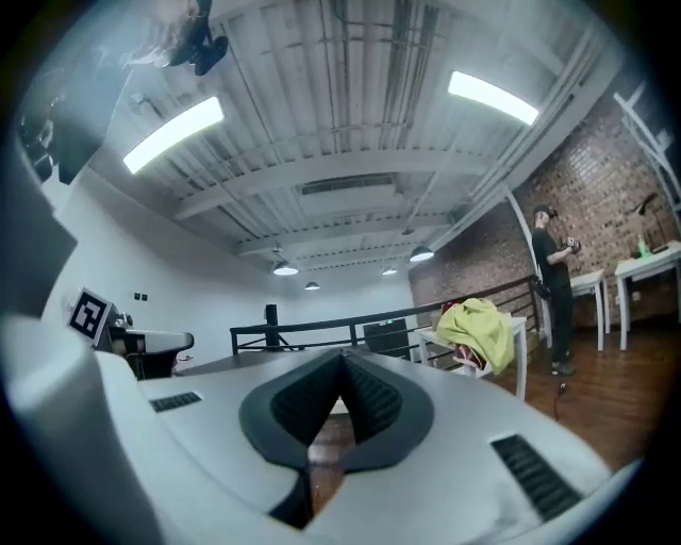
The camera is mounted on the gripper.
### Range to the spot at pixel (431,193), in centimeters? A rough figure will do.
Approx. 251 cm

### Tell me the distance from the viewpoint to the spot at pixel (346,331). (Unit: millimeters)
Approx. 6190 mm

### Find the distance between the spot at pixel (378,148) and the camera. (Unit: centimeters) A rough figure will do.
Approx. 183 cm

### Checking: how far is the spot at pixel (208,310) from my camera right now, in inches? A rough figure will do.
Approx. 103 in

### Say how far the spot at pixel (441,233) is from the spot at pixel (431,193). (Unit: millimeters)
Approx. 2219 mm

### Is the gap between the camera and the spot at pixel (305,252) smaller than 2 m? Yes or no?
No

